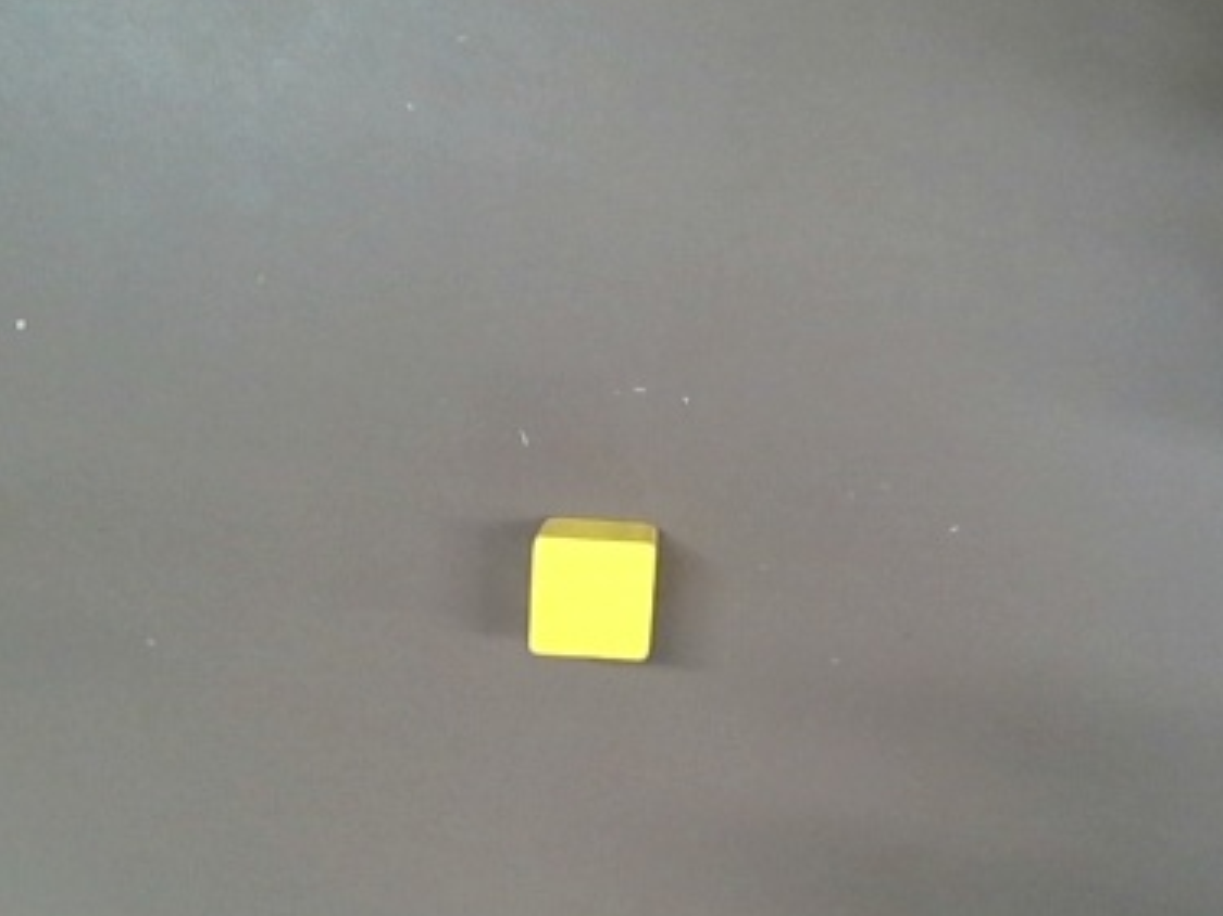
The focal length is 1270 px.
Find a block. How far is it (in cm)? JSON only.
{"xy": [595, 565], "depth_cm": 51.2}
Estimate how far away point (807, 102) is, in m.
0.520
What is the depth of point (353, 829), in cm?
59.0
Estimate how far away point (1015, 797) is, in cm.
58.8
